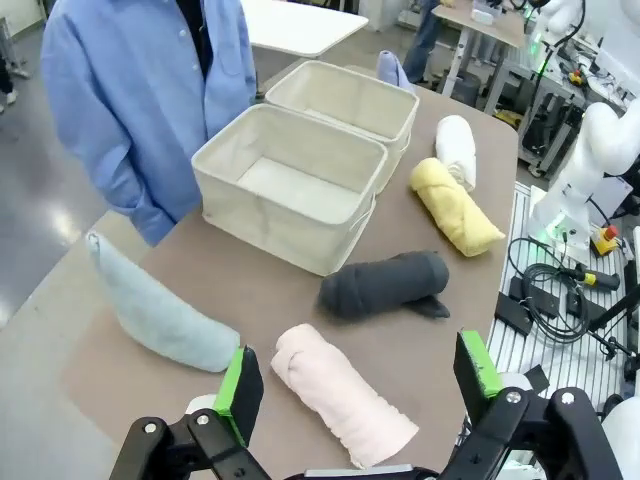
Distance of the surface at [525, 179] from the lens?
~86.8 inches

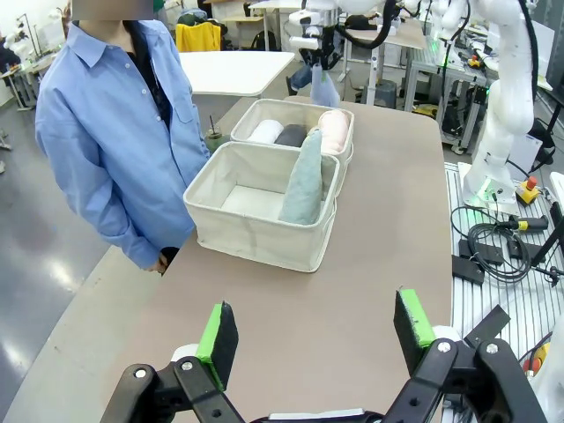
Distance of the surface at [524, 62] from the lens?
~23.1 inches

